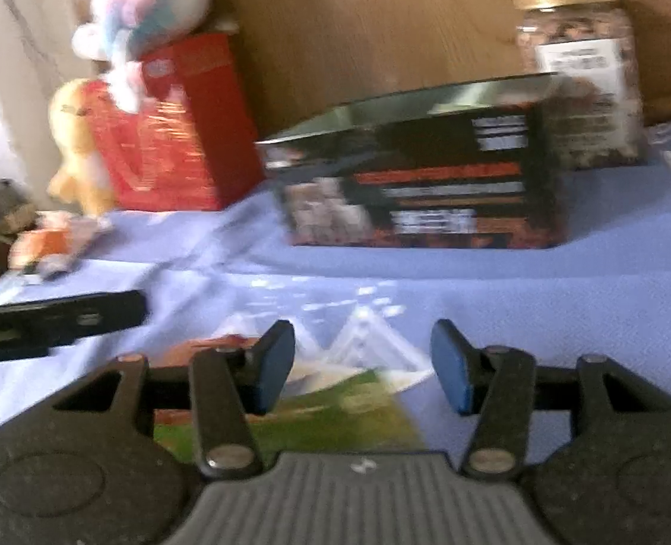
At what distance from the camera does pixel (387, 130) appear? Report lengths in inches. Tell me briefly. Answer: Looks like 10 inches.
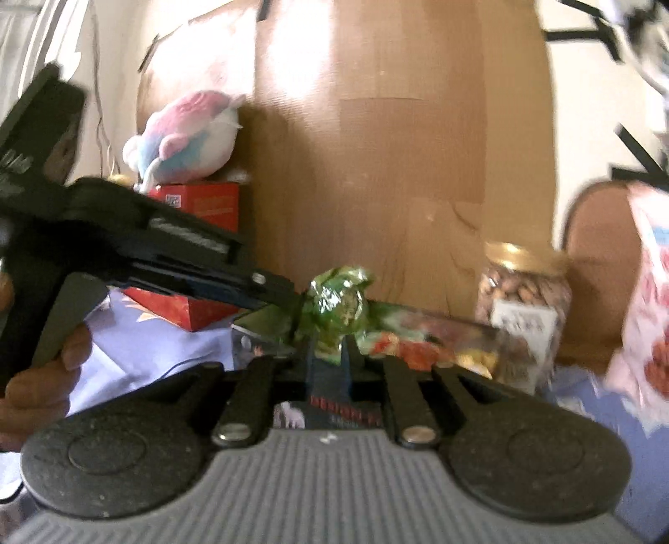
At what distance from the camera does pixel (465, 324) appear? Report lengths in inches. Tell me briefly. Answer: Looks like 10 inches.
